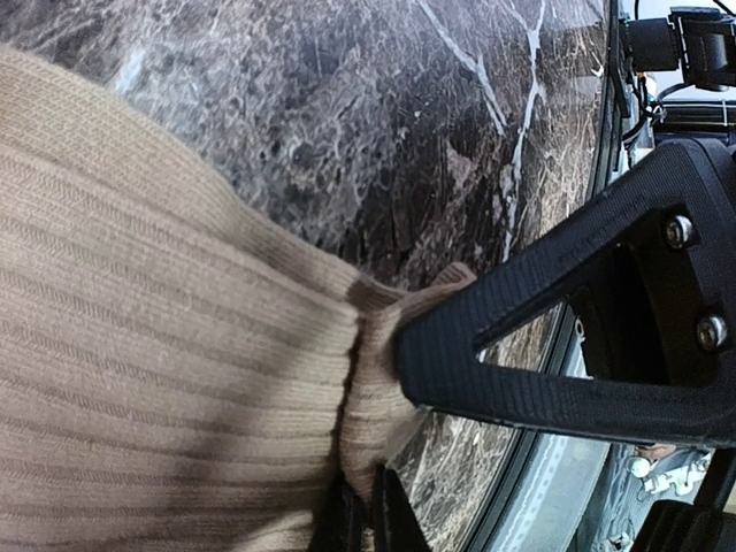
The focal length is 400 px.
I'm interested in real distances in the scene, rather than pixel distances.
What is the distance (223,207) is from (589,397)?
0.079m

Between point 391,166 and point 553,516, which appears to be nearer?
point 391,166

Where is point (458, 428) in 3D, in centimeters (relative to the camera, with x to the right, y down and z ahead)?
(3.7, 5.6, 13.7)

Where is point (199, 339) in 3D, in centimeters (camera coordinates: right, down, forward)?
(-2.8, 1.1, 6.6)

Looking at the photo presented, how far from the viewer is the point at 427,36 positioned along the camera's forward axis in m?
0.100

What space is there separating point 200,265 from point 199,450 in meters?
0.036

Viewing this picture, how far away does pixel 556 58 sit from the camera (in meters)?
0.178

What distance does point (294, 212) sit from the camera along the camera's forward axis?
0.078m

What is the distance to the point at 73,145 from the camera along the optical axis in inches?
1.82

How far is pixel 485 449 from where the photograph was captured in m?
0.159

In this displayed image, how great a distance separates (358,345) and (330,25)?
0.076m

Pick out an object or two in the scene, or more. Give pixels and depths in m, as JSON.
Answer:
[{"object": "sock", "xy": [161, 346], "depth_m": 0.061}]

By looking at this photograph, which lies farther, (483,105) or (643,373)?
(483,105)

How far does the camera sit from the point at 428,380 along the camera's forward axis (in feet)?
0.264

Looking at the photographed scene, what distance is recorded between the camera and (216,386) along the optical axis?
0.070 meters

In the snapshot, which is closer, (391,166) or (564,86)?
(391,166)

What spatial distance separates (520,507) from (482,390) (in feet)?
0.663

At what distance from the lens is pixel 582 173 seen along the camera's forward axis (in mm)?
218
